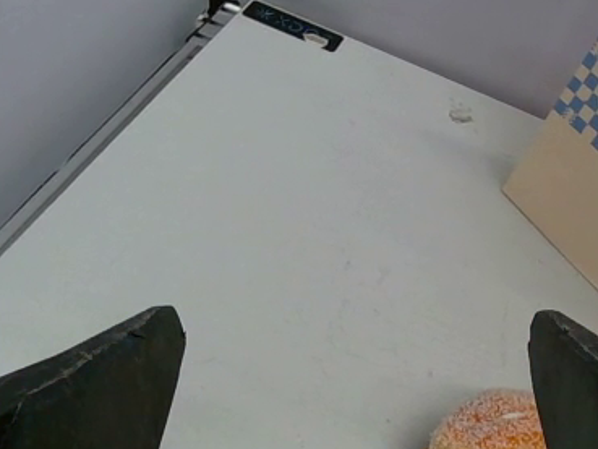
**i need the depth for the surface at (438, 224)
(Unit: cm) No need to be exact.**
The camera is 56 cm from the surface at (438, 224).

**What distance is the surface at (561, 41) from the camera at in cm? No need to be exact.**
Its depth is about 62 cm.

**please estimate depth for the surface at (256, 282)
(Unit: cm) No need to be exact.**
The depth is 50 cm.

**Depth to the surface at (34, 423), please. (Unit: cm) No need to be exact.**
The depth is 9 cm.

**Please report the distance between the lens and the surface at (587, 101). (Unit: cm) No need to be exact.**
Approximately 49 cm.

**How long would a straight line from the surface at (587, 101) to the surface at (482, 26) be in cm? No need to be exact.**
approx 19 cm

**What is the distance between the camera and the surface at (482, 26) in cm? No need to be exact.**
I'd say 65 cm.

